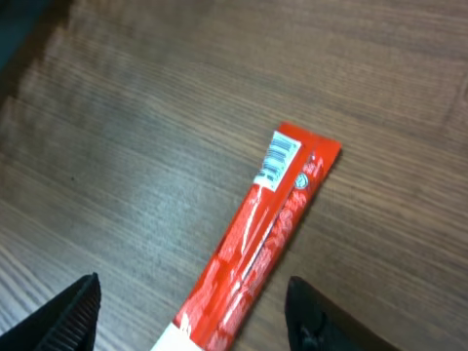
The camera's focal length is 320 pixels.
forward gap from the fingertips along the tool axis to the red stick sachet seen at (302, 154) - 9 centimetres
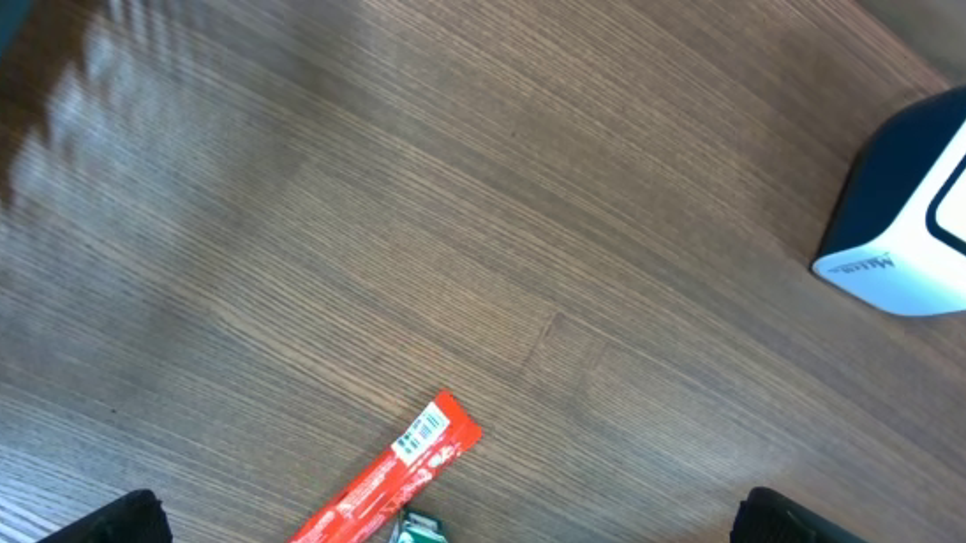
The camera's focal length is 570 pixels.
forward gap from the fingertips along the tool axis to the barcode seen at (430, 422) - 18 centimetres
